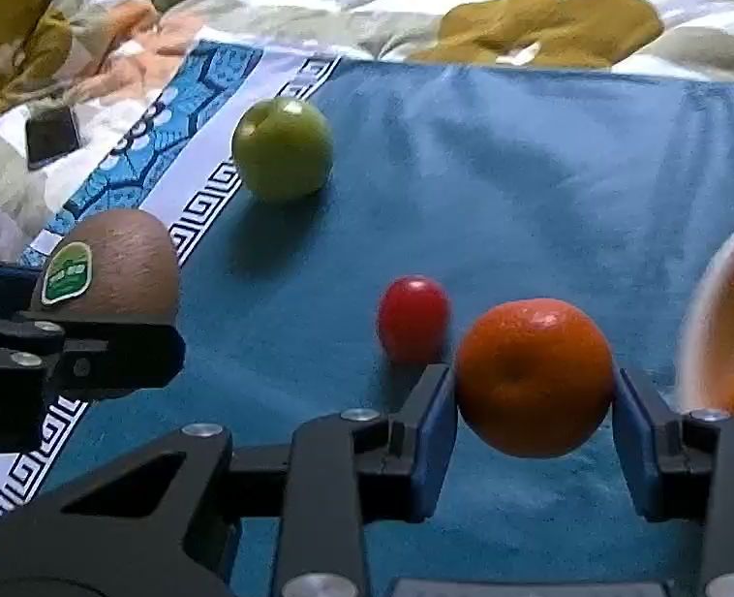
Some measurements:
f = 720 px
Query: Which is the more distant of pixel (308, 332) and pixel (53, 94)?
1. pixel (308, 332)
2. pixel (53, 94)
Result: 2
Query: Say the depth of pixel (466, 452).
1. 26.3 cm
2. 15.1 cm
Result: 1
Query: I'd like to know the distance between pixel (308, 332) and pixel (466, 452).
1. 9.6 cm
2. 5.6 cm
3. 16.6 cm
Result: 1
